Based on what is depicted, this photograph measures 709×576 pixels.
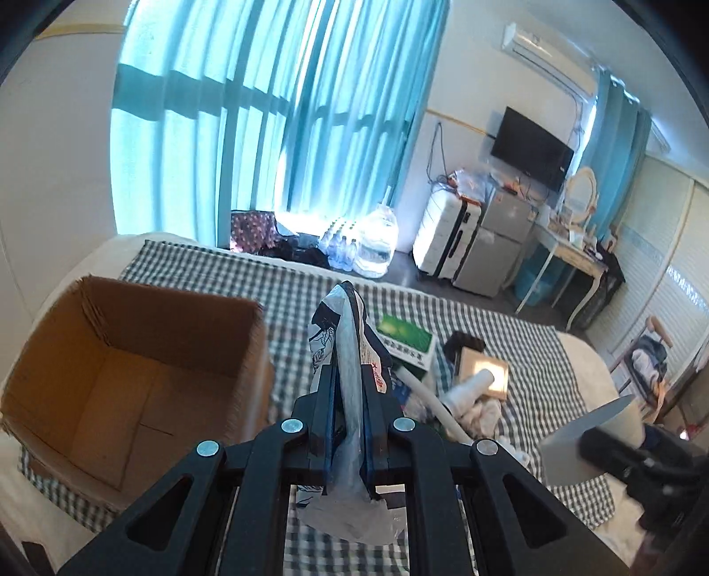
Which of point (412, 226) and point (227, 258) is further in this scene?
point (412, 226)

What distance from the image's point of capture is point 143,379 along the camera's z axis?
28.3 centimetres

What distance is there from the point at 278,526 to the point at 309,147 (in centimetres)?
204.1

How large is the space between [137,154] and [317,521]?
878mm

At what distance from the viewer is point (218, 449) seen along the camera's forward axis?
65mm

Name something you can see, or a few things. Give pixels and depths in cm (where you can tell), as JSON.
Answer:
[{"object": "box", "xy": [133, 367], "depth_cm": 28.9}, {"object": "flat plastic packet", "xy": [343, 327], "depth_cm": 12.2}, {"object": "roll", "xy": [576, 439]}]

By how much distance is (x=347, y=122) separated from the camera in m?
1.576

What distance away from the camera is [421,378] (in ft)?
1.093

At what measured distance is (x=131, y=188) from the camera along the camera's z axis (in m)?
0.556

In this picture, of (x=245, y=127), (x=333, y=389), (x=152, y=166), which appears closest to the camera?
(x=333, y=389)

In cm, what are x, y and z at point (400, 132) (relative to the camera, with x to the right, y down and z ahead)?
(39.1, -117.3, 157.4)

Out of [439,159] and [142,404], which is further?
[439,159]

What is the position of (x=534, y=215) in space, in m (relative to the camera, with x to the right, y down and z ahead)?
(1.225, -0.570, 1.376)

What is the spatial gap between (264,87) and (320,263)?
1.085m

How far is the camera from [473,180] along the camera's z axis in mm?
1444

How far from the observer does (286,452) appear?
0.224 ft

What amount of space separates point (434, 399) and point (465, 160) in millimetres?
1815

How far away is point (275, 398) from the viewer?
32.8 centimetres
